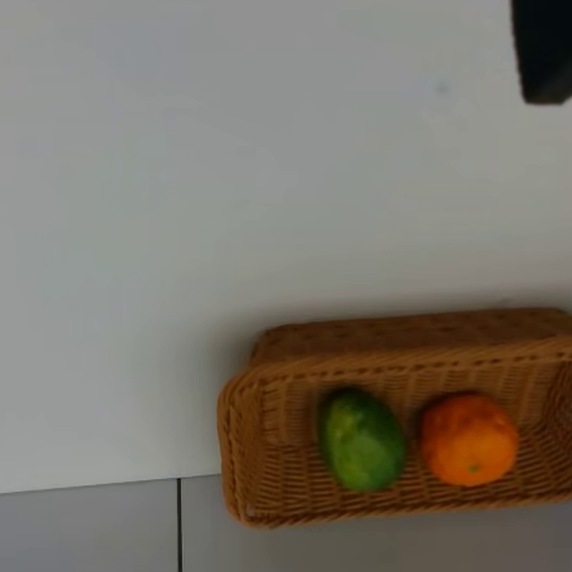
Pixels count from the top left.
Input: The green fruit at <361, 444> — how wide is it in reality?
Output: 6.3 cm.
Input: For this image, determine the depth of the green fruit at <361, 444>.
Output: 55.6 cm.
